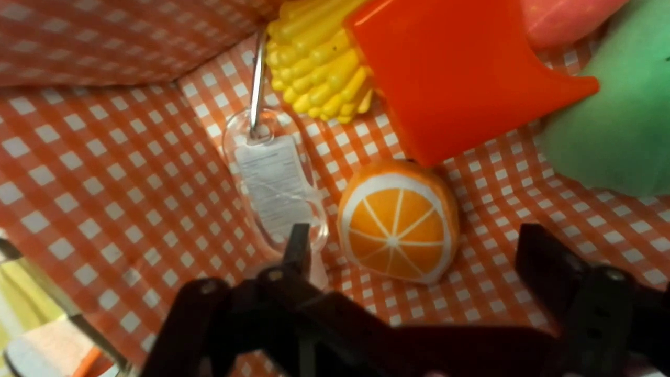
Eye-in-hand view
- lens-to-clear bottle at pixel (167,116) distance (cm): not in frame
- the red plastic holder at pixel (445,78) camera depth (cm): 13.6
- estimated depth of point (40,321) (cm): 11.3
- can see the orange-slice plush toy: yes
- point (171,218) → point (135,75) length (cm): 5.9
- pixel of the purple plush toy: not visible
